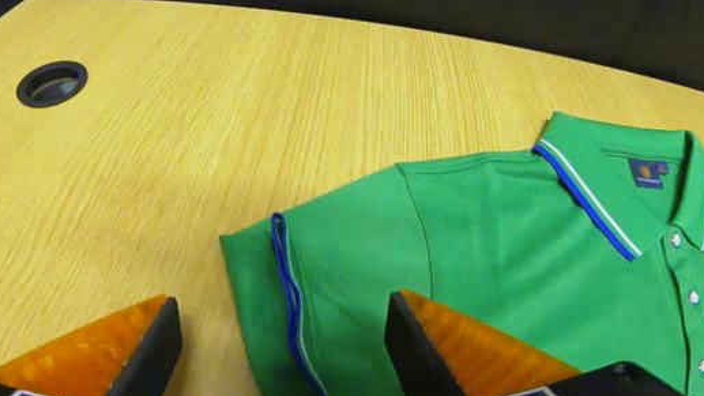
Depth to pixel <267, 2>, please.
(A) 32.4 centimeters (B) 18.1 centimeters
A

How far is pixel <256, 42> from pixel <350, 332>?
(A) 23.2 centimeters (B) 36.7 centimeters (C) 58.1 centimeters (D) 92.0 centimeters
A

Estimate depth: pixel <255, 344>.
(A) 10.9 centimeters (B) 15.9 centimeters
B

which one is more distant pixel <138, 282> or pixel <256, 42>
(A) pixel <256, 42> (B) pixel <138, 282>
A

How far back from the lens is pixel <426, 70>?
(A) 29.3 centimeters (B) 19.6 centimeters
A

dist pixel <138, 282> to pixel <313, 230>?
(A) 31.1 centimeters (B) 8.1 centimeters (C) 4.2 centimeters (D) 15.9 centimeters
B

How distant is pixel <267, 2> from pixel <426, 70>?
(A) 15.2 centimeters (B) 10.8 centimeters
A

